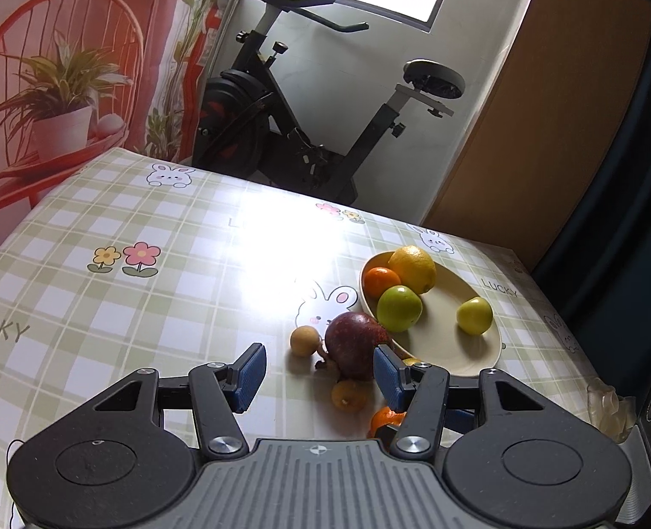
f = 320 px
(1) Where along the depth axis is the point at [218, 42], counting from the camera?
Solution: The camera is 1.144 m from the point at [218, 42].
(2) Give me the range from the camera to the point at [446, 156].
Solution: Approximately 1.223 m.
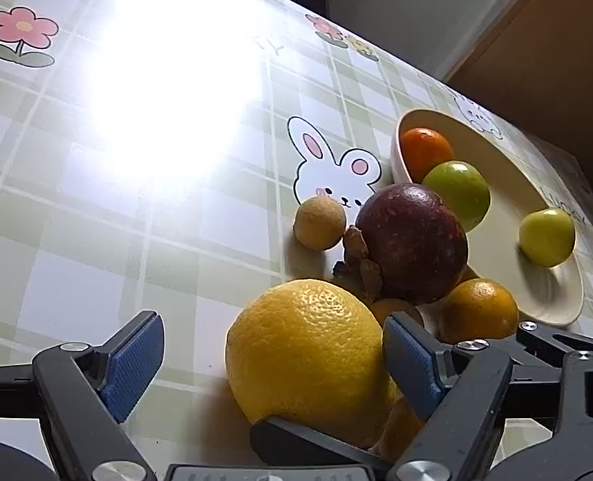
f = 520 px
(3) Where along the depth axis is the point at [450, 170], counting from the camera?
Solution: The camera is 0.301 m from the point at [450, 170].
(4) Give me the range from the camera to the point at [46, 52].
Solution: Approximately 0.232 m.
